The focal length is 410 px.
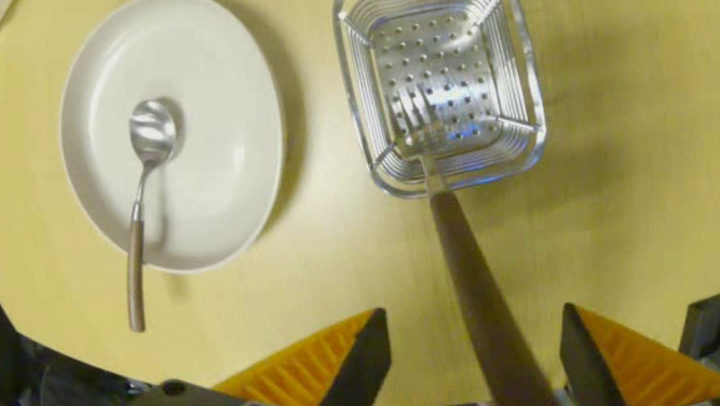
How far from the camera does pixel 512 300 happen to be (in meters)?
0.263

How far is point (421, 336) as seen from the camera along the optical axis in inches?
11.02

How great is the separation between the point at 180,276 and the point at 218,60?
187mm

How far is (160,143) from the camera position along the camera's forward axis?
270 millimetres

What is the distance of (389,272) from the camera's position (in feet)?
0.886

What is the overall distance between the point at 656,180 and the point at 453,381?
23.2cm

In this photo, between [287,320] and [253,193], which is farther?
[287,320]

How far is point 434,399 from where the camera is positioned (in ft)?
0.973

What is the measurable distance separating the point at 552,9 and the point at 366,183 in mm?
176

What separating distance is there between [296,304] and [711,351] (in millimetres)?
359

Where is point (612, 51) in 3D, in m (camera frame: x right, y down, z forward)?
(0.158, -0.112, 0.209)

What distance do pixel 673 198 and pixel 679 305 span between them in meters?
0.111

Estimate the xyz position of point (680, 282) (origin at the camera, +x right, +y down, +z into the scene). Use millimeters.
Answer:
(238, 82, 240)

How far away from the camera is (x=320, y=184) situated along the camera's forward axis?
0.265m

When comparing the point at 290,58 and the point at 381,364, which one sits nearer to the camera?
the point at 381,364

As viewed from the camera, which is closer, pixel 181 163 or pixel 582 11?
pixel 582 11

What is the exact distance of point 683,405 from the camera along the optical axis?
6.2 cm

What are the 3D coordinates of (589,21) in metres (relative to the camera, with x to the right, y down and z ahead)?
(0.141, -0.134, 0.207)

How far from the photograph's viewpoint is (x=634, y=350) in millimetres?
93

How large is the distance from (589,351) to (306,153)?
21.0 cm

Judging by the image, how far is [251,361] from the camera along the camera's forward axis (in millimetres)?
314
